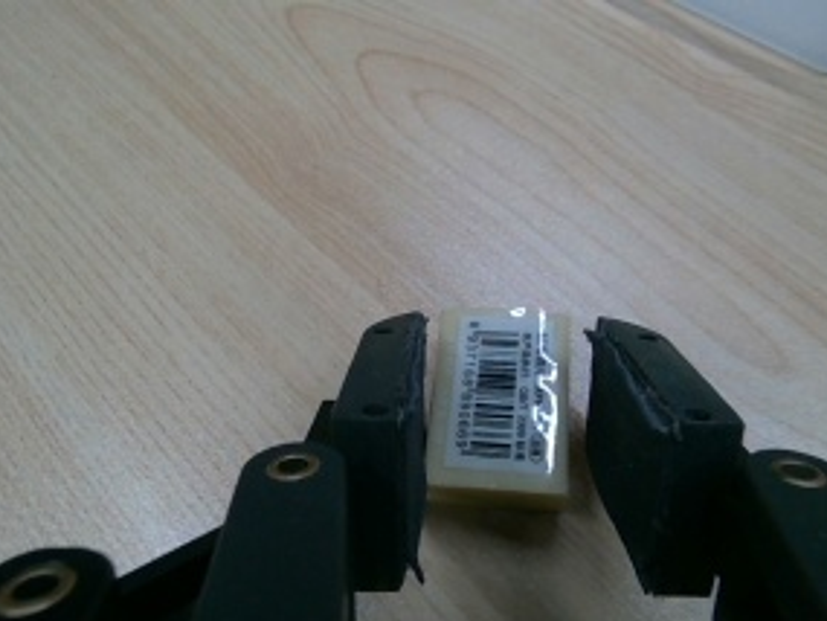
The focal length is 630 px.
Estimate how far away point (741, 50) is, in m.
0.158
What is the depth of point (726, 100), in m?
0.150
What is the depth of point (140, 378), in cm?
12.2
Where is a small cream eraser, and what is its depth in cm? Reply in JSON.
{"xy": [497, 428], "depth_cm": 8.8}
